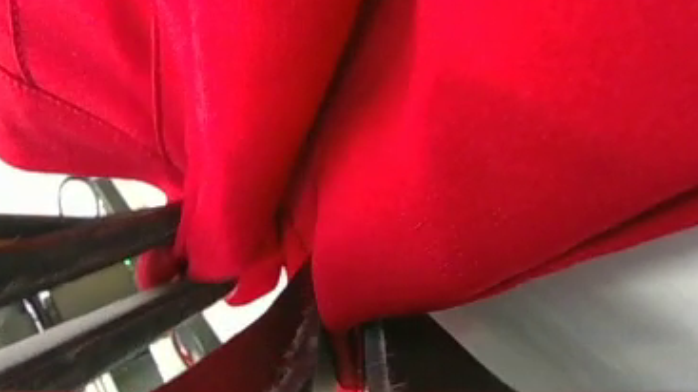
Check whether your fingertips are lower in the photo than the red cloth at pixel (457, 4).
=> Yes.
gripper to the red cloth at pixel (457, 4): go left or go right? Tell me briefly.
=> Right.
